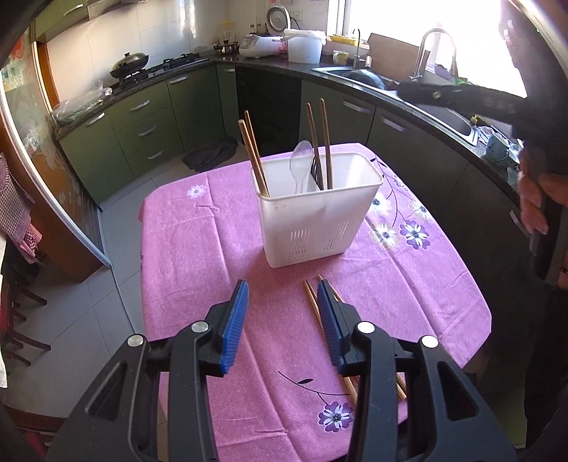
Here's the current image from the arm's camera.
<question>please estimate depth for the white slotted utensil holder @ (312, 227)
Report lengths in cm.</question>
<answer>26.1 centimeters</answer>
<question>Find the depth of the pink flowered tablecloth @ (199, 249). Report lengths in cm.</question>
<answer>35.3 centimeters</answer>
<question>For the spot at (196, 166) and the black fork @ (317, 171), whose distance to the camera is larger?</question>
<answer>the spot at (196, 166)</answer>
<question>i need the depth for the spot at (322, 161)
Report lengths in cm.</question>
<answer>25.3 centimeters</answer>
